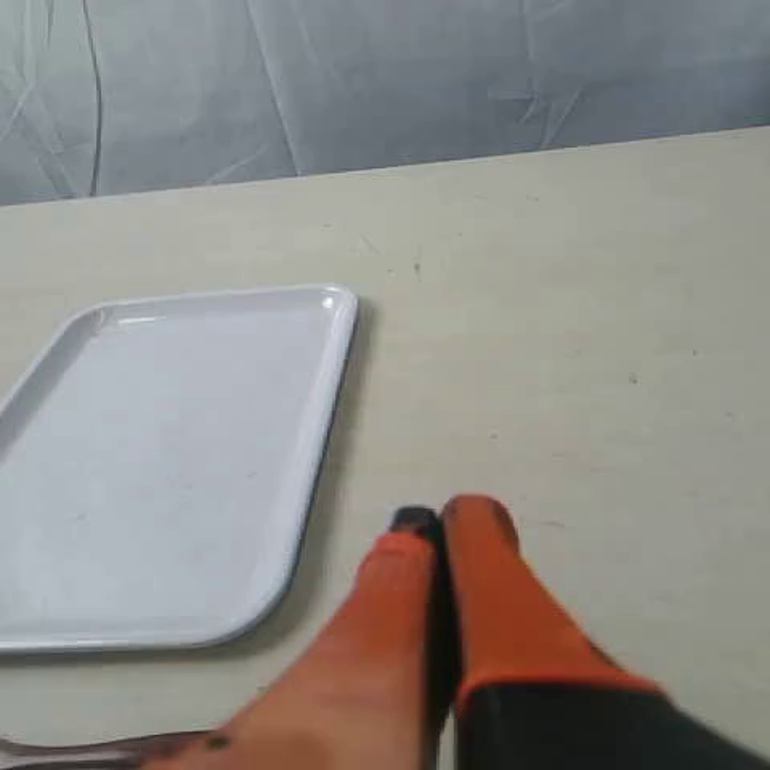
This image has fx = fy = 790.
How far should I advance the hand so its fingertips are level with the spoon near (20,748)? Roughly 12.3 centimeters.
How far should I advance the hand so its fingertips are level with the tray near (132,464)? Roughly 26.3 centimeters.
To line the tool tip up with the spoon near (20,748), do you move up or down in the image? Down from the camera's view.
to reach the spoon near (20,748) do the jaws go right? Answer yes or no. No
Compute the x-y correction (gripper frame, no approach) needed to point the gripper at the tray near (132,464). Go 15.3 centimeters to the left and 12.3 centimeters down.
